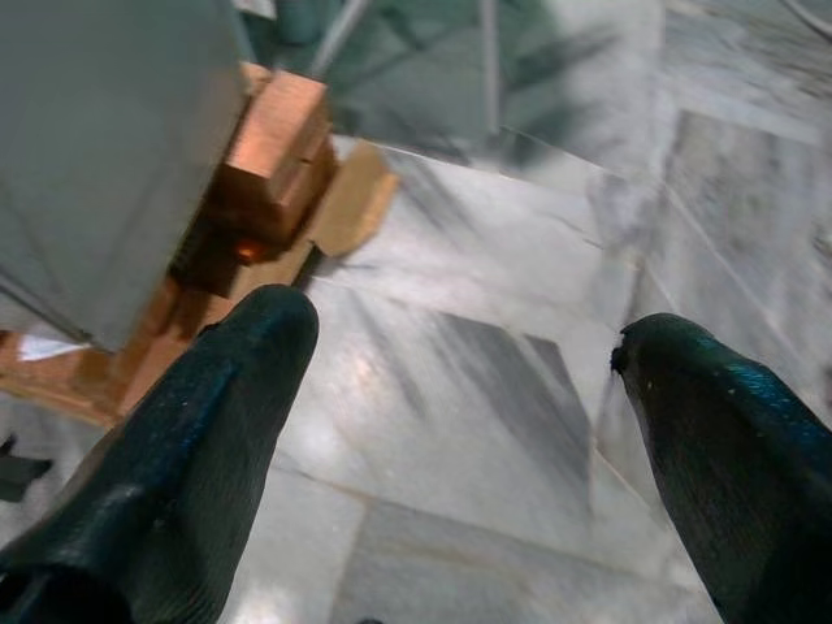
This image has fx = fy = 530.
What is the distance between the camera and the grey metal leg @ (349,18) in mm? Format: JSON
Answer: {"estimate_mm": 802}
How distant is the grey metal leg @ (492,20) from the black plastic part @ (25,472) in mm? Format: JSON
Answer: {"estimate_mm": 923}
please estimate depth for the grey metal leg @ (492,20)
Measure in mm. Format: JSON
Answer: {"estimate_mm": 799}
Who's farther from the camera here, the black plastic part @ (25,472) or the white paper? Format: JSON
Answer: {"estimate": "black plastic part"}
